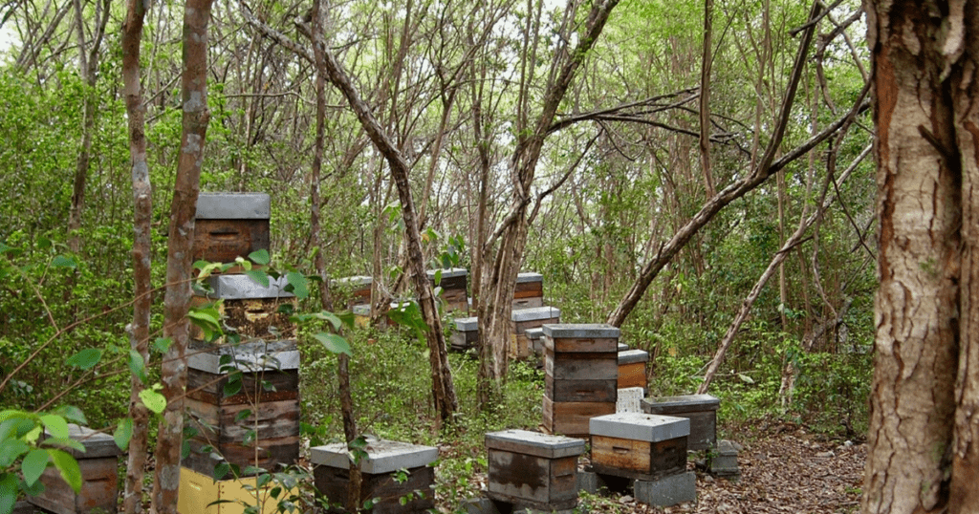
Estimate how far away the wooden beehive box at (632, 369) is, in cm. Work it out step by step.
Edge pixels: (633, 349), (632, 387)
Physical span: about 31.5 cm
Apparent span = sqrt((633 - 632)^2 + (387 - 349)^2) = 38 px
Focal length: about 840 px
Distance = focal length * physical span / apparent span = 840 * 31.5 / 38 = 696.3 cm
